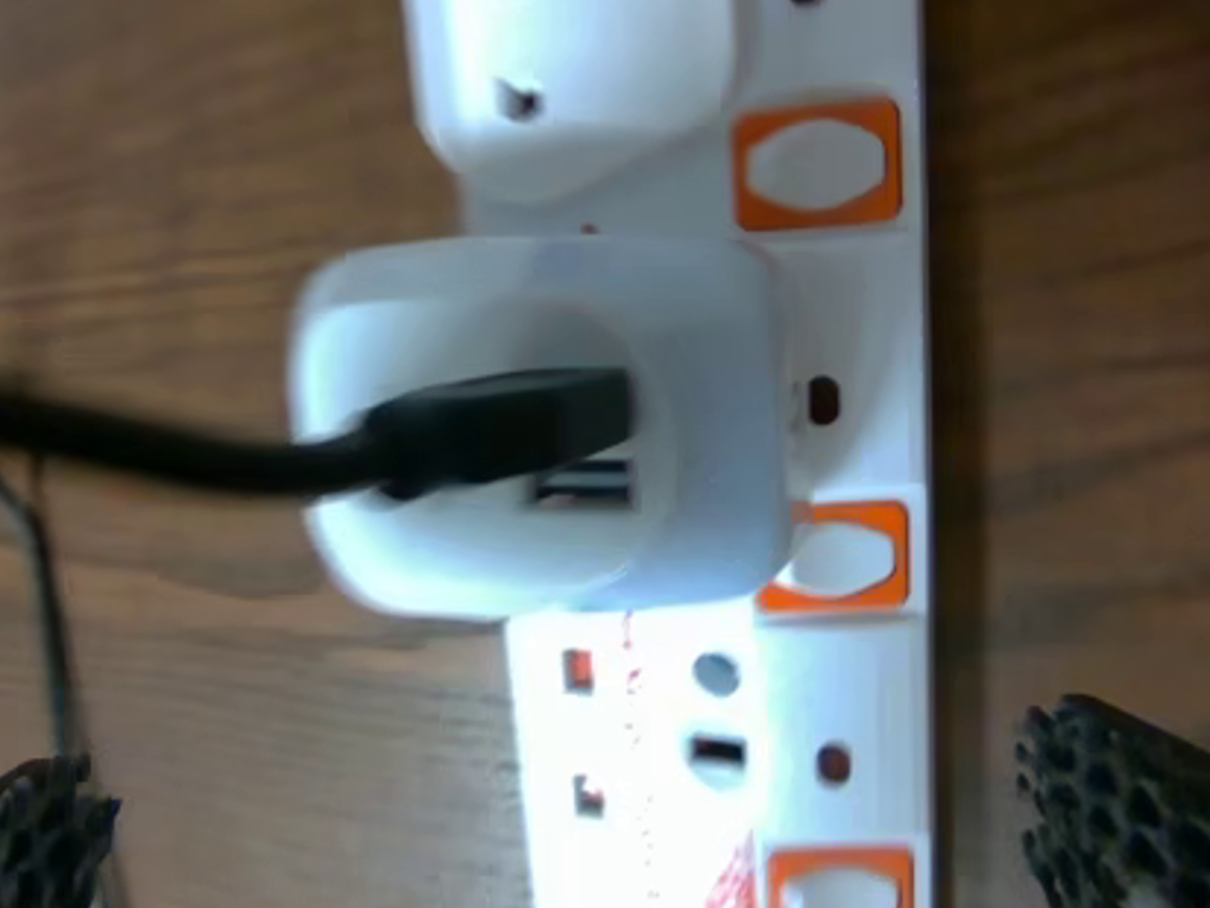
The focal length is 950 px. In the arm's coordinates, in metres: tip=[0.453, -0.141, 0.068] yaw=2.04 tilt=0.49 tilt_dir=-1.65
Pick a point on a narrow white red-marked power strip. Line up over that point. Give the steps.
Narrow white red-marked power strip: at (725, 719)
Spot straight below the gripper: (677, 631)
Error right in the image ≈ 0.008 m
Error up in the image ≈ -0.014 m
Image right, in the arm's axes = (cos(yaw), sin(yaw)) = (cos(2.04), sin(2.04)) = (-0.452, 0.892)
Image up, in the arm's axes = (-sin(yaw), cos(yaw)) = (-0.892, -0.452)
Move = error right × image right + error up × image up = 0.008 × (-0.452, 0.892) + (-0.014) × (-0.892, -0.452) = (0.009, 0.013) m
Target = tip + move = (0.453, -0.141) + (0.009, 0.013) = (0.462, -0.128) m
Distance to move = √(0.009² + 0.013²) = 0.016 m
Lined up before the move (within 0.02 m)? 0.016 < 0.02, so yes
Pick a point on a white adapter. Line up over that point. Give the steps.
White adapter: at (654, 525)
Spot straight below the gripper: (677, 631)
Error right in the image ≈ 0.006 m (as if seen from straight overhead; perspective puts the point's pixel left of the landing spot)
Error up in the image ≈ 0.025 m
Image right, in the arm's axes = (cos(yaw), sin(yaw)) = (cos(2.04), sin(2.04)) = (-0.452, 0.892)
Image up, in the arm's axes = (-sin(yaw), cos(yaw)) = (-0.892, -0.452)
Move = error right × image right + error up × image up = 0.006 × (-0.452, 0.892) + 0.025 × (-0.892, -0.452) = (-0.025, -0.006) m
Target = tip + move = (0.453, -0.141) + (-0.025, -0.006) = (0.428, -0.147) m
Distance to move = √((-0.025)² + (-0.006)²) = 0.026 m
Lined up before the move (within 0.02 m)? 0.026 ≥ 0.02, so no
